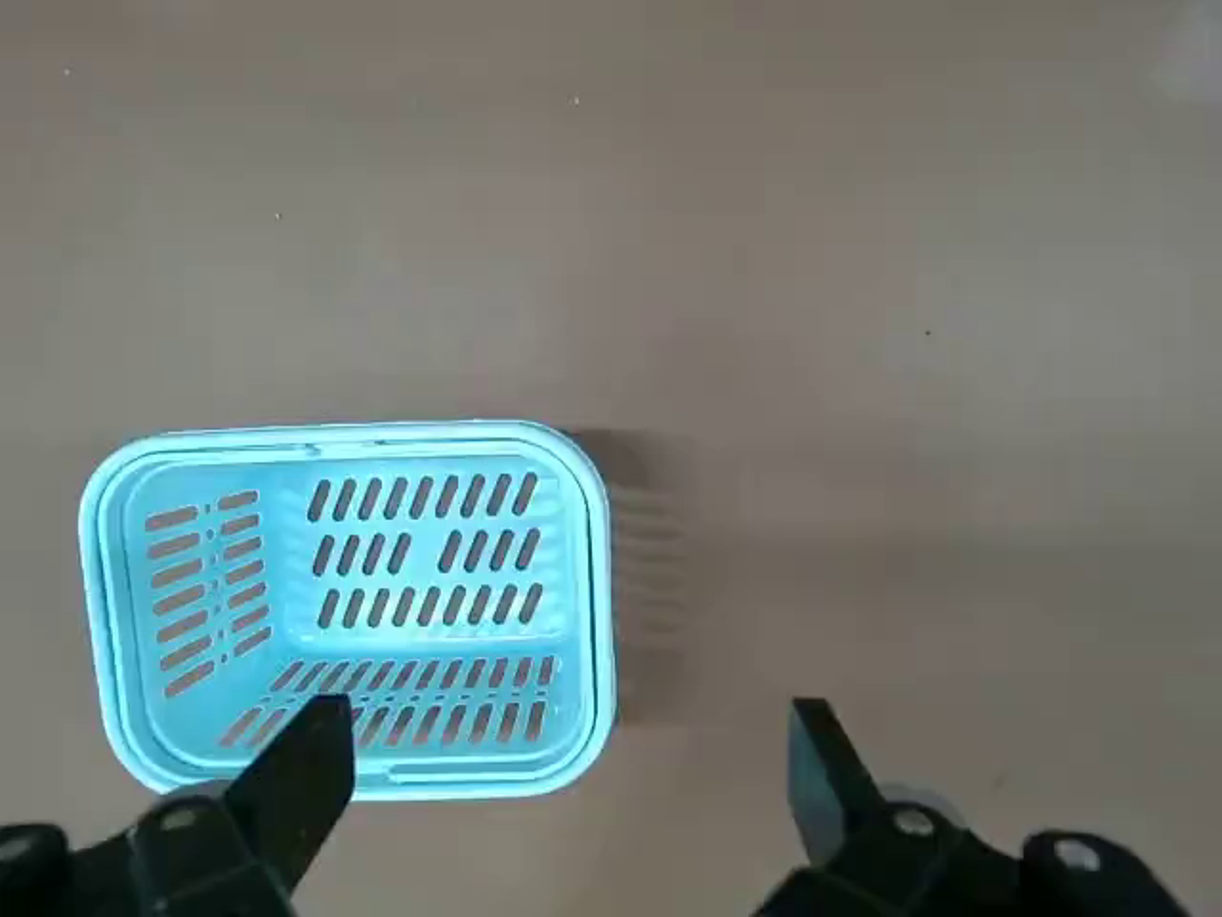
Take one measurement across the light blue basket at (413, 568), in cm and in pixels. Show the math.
True span ~ 32.1 cm
Edges: (90, 620), (609, 606)
Span in pixels = sqrt((609 - 90)**2 + (620 - 606)**2) = 519 px
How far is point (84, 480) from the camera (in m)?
0.627
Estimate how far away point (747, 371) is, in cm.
60.6
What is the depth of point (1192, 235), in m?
0.585
